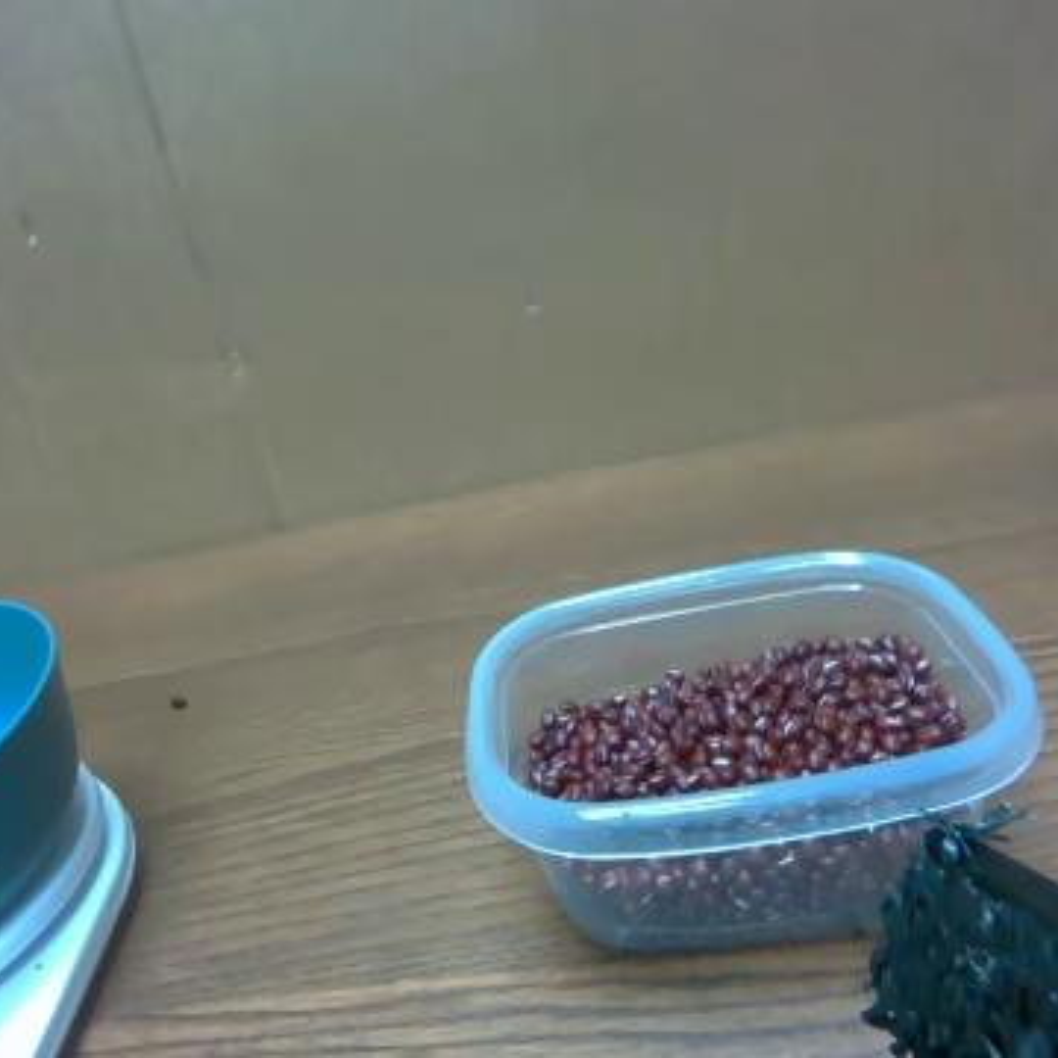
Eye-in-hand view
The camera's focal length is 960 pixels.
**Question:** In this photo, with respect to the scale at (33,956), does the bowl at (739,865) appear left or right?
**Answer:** right

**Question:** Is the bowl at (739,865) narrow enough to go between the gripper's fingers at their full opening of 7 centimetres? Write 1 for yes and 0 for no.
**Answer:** 0

